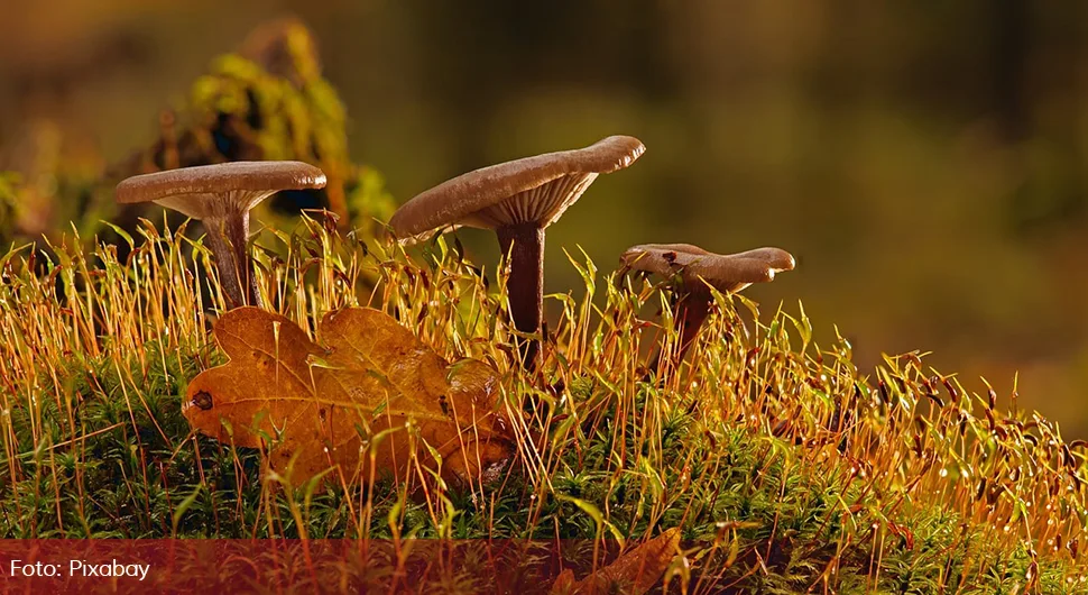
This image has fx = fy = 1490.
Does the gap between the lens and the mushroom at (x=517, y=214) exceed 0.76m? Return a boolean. false
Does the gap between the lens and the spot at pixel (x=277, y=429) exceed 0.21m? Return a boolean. true
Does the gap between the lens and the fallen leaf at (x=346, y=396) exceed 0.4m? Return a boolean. false
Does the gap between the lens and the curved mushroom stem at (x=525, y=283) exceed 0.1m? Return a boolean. true
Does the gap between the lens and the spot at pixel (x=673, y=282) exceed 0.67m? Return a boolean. false
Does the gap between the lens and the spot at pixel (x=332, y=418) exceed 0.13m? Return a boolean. true
